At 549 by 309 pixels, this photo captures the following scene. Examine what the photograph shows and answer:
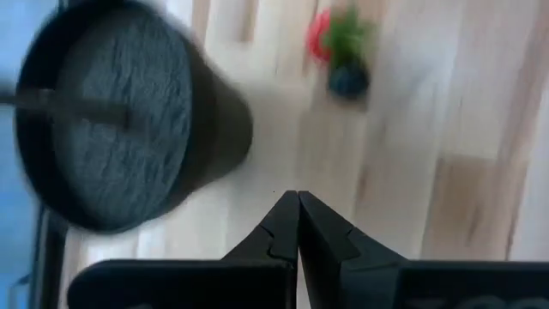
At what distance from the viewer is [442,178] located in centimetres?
16.3

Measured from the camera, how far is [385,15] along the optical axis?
0.174 meters

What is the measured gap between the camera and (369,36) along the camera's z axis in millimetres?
177

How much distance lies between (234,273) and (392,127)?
0.531 ft

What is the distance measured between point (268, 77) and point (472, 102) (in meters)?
0.130

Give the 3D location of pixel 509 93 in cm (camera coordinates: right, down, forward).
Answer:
(12.8, -3.5, 15.1)

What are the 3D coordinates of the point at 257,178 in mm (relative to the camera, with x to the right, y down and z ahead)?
(-14, 16, 207)

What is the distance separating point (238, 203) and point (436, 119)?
0.145 m

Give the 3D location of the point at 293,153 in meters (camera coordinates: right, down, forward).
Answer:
(0.012, -0.003, 0.197)

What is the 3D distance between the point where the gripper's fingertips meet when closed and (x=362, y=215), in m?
0.086

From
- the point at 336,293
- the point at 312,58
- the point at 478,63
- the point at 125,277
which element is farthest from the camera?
the point at 312,58

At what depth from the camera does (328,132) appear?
18.8 centimetres

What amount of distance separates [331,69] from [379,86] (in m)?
0.032

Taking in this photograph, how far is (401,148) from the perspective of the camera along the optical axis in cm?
17.1

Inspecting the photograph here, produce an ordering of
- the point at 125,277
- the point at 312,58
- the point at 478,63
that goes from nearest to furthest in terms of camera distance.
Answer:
the point at 125,277, the point at 478,63, the point at 312,58

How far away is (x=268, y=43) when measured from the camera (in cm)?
20.3

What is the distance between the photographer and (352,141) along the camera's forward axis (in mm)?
182

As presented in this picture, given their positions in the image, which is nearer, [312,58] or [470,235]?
[470,235]

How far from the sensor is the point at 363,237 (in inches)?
2.71

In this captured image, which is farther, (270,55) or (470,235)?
(270,55)

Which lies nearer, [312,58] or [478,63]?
[478,63]

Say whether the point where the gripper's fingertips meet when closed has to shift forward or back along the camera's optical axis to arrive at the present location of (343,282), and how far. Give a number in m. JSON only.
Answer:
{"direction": "back", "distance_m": 0.053}

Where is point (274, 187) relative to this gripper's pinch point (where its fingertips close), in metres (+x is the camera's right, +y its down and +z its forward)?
(-0.011, 0.003, 0.092)

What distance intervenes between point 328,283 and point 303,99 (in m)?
0.146

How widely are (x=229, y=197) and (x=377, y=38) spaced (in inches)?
6.01

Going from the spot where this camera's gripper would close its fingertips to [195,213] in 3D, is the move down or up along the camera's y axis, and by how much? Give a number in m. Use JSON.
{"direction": "down", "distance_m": 0.027}

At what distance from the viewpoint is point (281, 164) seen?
7.87 inches
